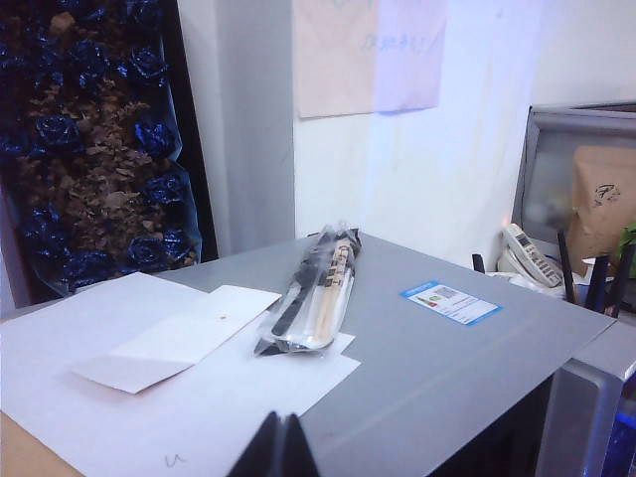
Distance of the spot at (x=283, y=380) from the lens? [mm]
The depth is 250 millimetres.
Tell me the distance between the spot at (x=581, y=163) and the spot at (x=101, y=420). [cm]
Looks like 104.3 centimetres.
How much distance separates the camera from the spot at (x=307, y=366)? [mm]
It's roughly 263 millimetres from the lens.
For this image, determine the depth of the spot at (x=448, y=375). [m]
Approximately 0.261 metres.
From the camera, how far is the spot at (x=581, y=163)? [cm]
It's roughly 98.4 centimetres from the lens.
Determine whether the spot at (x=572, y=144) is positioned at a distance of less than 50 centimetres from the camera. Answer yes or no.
no
